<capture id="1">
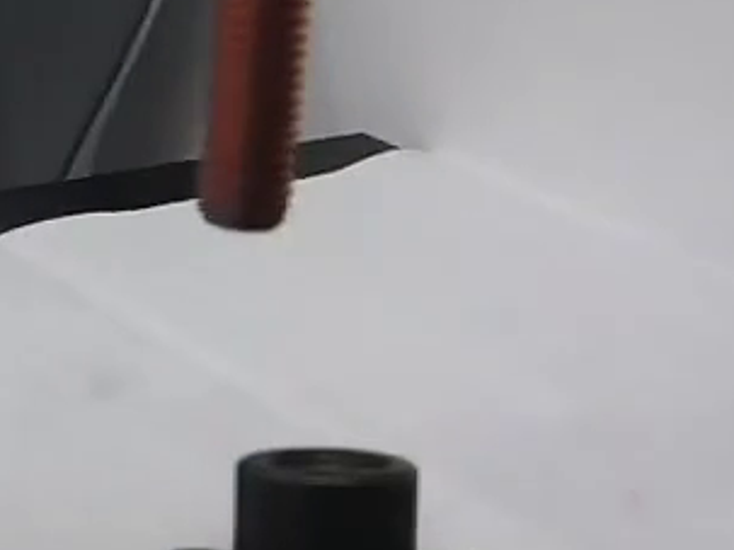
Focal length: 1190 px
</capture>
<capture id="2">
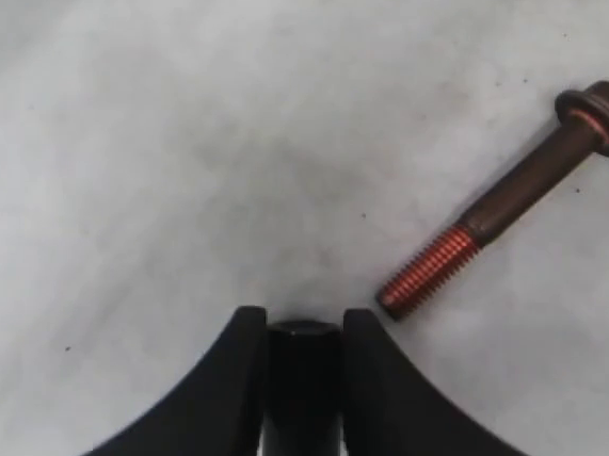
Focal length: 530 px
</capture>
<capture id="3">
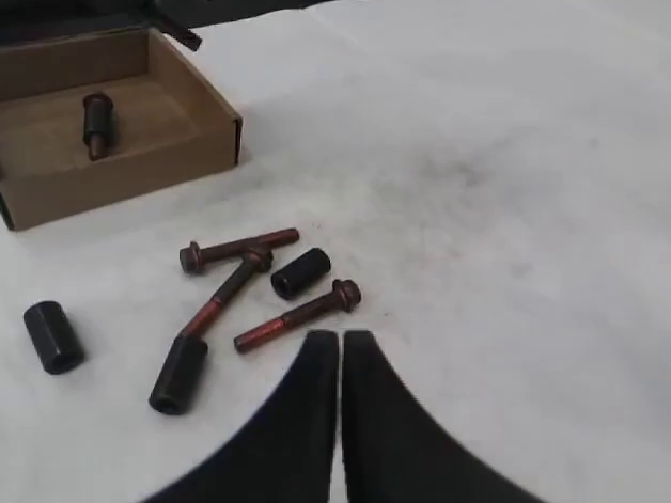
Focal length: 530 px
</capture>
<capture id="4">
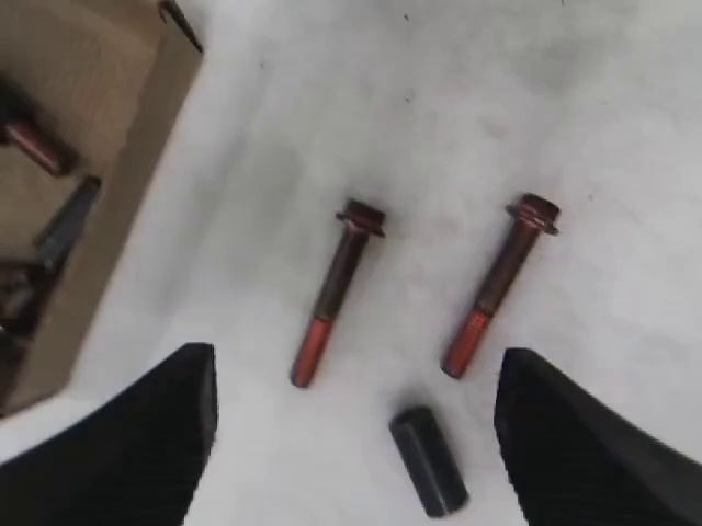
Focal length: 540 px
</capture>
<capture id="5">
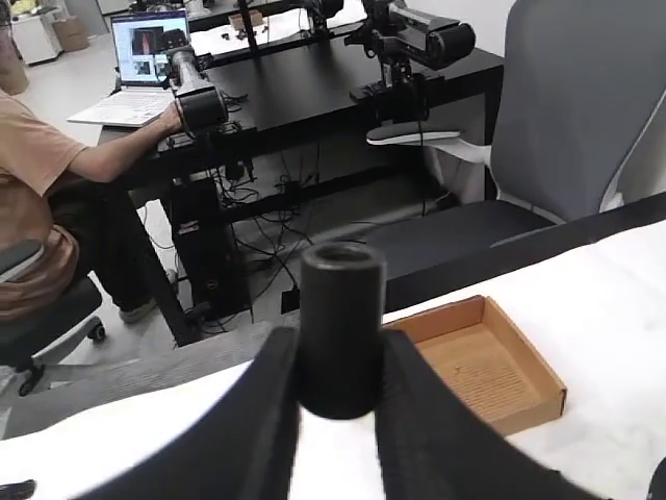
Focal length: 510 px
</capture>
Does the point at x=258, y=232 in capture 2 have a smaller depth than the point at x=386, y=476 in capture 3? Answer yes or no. No
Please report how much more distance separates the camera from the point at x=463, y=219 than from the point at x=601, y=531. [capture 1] 32.8 centimeters
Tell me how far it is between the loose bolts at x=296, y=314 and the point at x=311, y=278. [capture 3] 2.8 centimeters
